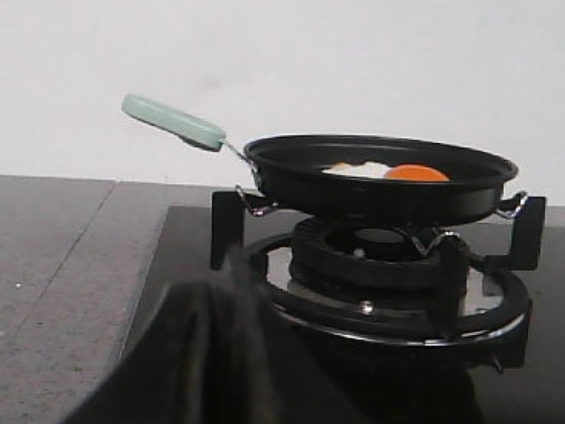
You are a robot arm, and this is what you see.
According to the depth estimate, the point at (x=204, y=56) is 715 millimeters from the camera.
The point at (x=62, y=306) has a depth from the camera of 437 millimeters.
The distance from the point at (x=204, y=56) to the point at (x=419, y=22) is 206 millimeters.
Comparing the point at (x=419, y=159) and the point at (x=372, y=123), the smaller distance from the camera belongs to the point at (x=419, y=159).
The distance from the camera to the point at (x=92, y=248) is 540 millimeters.
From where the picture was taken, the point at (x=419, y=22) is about 718 millimeters away.
